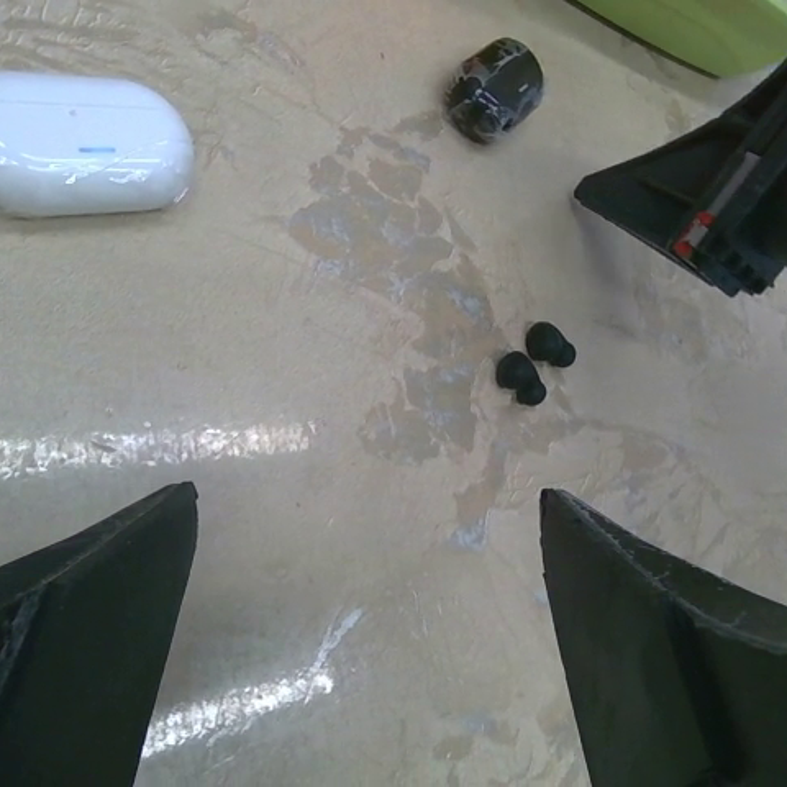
1. Would a 0.02 meters slot accommodate the dark shiny case located at 497,87 widthwise? Answer yes or no.
no
2. closer to camera: the dark shiny case located at 497,87 or the shut white charging case located at 68,143?
shut white charging case
3. Give an estimate of the distance between the dark shiny case located at 497,87 and the shut white charging case located at 68,143. Give it in m. Round it.
0.20
